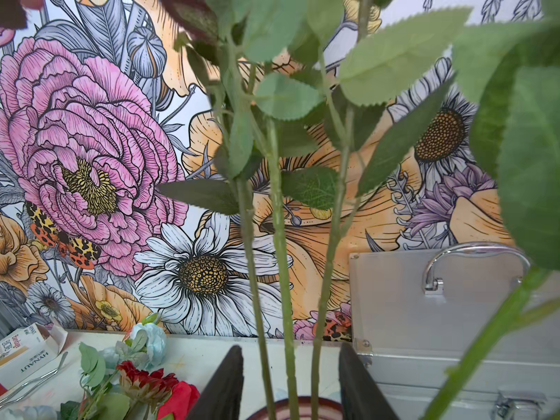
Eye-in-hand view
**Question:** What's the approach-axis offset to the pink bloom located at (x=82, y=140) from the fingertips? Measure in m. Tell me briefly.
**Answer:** Around 0.306 m to go.

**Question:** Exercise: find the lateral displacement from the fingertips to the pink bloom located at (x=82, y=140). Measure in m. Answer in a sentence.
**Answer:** It comes to 0.320 m to the left.

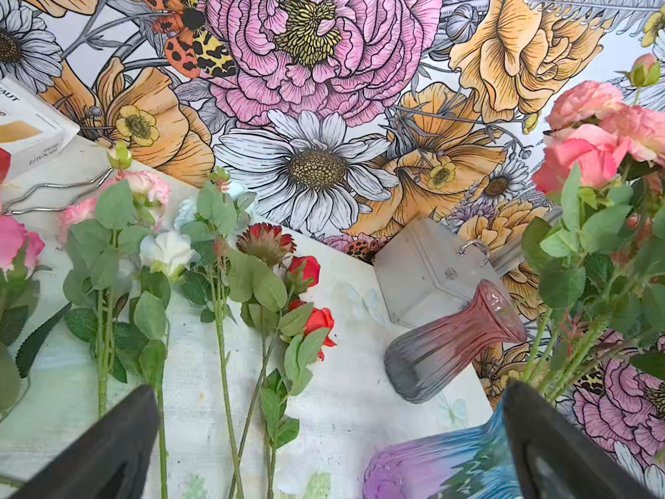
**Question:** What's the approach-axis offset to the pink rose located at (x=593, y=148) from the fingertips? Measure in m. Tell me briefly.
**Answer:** Around 0.259 m to go.

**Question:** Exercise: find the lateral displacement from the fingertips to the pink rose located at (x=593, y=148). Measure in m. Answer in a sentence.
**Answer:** It comes to 0.244 m to the right.

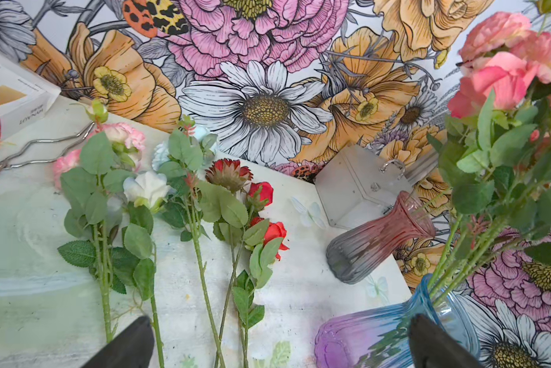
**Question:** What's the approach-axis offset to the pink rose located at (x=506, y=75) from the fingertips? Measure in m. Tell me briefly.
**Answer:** Around 0.233 m to go.

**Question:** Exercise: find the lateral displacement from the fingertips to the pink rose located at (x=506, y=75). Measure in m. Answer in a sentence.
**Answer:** It comes to 0.236 m to the right.

